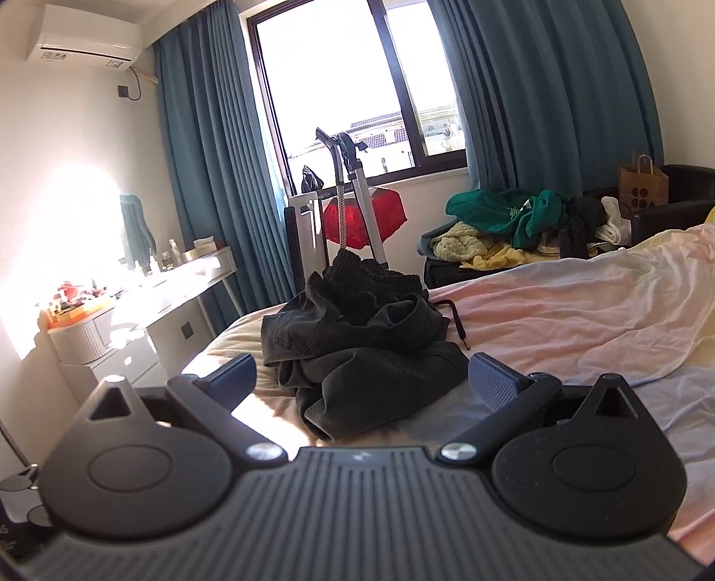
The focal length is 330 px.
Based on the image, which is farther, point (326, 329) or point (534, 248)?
point (534, 248)

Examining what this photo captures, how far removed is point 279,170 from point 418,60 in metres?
1.141

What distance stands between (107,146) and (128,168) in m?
0.215

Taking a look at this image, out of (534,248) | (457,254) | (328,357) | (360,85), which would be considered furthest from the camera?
(360,85)

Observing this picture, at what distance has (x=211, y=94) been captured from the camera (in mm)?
1736

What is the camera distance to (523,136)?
1.513 metres

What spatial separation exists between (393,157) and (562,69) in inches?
46.31

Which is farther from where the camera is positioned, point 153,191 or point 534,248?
point 153,191

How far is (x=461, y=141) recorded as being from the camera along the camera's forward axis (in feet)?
5.709

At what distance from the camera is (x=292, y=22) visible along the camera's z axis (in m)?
1.764

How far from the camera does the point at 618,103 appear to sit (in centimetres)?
131.5

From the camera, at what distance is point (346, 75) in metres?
1.812

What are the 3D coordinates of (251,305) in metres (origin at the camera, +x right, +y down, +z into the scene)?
(-0.716, 0.185, 2.050)

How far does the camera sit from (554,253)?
1.232 m

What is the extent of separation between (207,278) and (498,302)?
5.277 feet

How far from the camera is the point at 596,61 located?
127.0 centimetres

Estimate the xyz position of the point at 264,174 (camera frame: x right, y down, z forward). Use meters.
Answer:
(-0.576, -0.596, 1.824)
